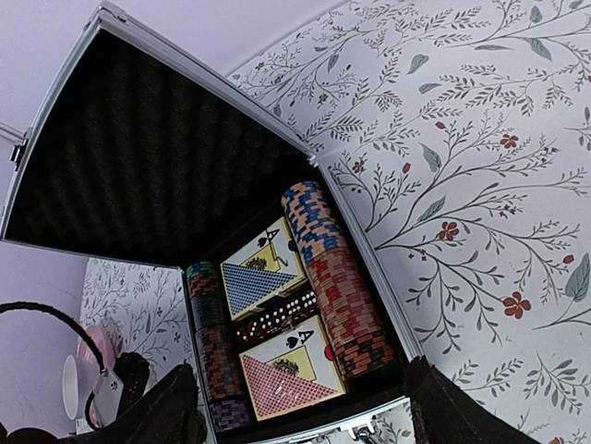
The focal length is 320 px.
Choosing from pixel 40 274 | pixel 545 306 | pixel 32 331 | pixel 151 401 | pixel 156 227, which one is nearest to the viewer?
pixel 151 401

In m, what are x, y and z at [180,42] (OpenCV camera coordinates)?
(-0.211, -0.320, 0.480)

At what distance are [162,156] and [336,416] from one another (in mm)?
223

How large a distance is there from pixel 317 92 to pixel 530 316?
12.68 inches

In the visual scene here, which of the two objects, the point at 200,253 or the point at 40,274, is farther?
the point at 40,274

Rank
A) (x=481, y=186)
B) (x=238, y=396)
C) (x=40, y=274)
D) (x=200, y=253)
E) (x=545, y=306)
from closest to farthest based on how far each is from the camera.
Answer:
(x=545, y=306) → (x=481, y=186) → (x=238, y=396) → (x=200, y=253) → (x=40, y=274)

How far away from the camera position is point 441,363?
7.39 inches

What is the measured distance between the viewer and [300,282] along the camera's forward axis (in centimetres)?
25.6

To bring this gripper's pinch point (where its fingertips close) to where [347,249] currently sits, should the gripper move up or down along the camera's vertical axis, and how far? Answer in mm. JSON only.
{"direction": "up", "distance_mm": 30}

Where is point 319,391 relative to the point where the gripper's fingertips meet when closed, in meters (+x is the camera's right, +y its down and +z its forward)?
(0.015, 0.074, 0.115)

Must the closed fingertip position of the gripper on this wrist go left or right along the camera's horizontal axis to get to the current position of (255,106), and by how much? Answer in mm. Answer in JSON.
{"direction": "left", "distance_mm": 31}

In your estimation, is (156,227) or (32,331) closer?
(156,227)

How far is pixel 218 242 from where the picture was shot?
30.8cm

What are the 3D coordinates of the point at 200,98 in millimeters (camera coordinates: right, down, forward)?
(-62, -78, 187)

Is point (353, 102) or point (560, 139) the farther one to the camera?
point (353, 102)

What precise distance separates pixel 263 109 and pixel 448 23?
0.241 m

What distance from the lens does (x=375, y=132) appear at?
0.288 m

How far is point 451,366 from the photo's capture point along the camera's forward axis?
0.601 ft

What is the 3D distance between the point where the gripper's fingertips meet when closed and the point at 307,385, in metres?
0.142

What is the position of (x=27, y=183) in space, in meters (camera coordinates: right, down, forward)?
(-0.184, -0.025, 0.158)

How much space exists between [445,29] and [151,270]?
515mm

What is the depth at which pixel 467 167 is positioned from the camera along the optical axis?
0.731 ft

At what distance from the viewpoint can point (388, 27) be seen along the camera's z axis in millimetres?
326

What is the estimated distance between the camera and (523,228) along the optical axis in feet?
0.600

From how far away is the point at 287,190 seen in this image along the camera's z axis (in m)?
0.276

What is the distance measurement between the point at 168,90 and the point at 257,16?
38.0cm

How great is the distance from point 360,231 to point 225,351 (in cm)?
16.1
